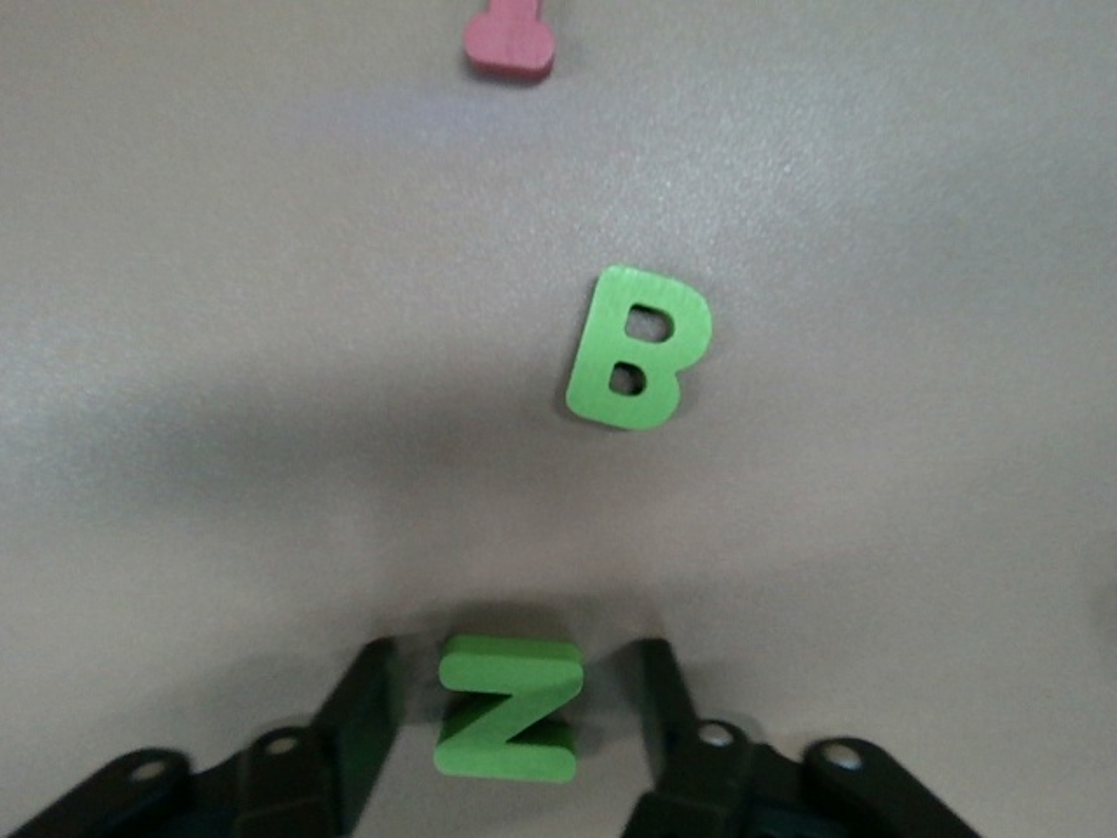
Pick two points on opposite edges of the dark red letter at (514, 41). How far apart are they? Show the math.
Real size ~ 1.7 cm
Edge pixels: (463, 41), (554, 41)
Size in pixels = 554 - 463 = 91 px
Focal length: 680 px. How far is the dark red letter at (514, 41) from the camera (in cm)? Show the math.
Distance = focal length * real size / size in pixels = 680 * 1.7 / 91 = 12.7 cm
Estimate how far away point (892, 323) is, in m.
0.140
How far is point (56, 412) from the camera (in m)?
0.142
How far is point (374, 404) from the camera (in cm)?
14.2
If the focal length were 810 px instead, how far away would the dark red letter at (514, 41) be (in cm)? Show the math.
Distance = focal length * real size / size in pixels = 810 * 1.7 / 91 = 15.1 cm
